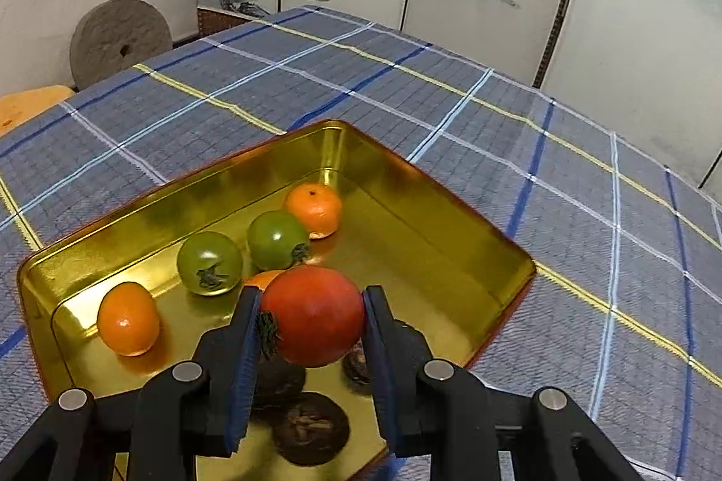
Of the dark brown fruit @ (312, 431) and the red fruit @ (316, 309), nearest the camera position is the red fruit.
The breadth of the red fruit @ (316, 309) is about twenty-seven millimetres.
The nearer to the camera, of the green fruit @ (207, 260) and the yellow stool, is the green fruit.
